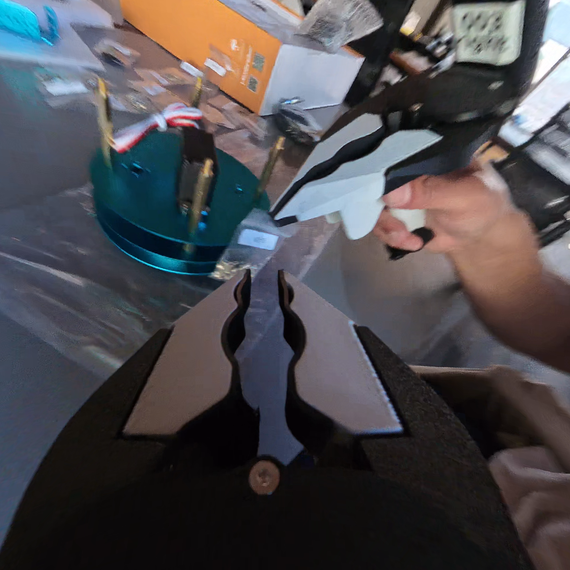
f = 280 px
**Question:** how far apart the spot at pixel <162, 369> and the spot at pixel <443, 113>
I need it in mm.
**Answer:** 199

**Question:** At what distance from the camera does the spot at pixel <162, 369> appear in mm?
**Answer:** 75

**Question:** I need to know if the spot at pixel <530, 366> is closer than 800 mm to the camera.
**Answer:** No.

